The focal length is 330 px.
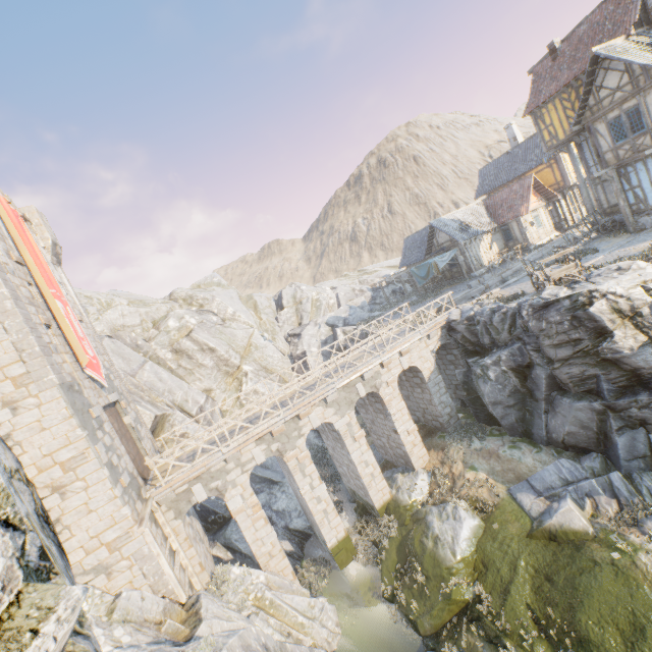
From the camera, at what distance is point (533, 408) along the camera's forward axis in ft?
51.7

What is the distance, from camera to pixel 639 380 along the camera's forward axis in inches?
496

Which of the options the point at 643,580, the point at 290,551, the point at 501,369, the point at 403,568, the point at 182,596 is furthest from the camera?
the point at 290,551

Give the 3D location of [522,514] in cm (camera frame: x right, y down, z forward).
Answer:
(799, 770, 1329)

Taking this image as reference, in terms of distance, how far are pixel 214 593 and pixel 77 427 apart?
8338 millimetres

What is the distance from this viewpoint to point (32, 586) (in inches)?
162

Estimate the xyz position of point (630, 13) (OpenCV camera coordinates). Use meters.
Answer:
(16.09, -16.52, 17.25)

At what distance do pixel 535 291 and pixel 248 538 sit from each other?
18030mm

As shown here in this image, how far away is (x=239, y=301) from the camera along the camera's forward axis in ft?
125

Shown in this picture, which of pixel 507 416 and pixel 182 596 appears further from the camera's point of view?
pixel 507 416

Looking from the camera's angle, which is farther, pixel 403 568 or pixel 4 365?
pixel 403 568

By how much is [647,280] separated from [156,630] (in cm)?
1984

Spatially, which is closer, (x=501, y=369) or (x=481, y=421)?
(x=501, y=369)

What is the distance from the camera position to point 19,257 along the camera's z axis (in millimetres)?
12422

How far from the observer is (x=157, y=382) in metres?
24.2

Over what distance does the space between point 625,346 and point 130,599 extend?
732 inches

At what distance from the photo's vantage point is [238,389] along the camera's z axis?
2964 cm

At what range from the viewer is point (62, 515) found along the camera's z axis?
10133 millimetres

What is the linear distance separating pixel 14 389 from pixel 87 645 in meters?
8.19

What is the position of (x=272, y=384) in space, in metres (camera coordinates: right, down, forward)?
(-5.11, 5.60, 31.14)

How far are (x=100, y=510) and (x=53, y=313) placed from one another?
7683 millimetres

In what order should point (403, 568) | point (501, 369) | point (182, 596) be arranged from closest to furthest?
point (182, 596)
point (403, 568)
point (501, 369)

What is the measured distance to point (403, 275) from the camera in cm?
4312
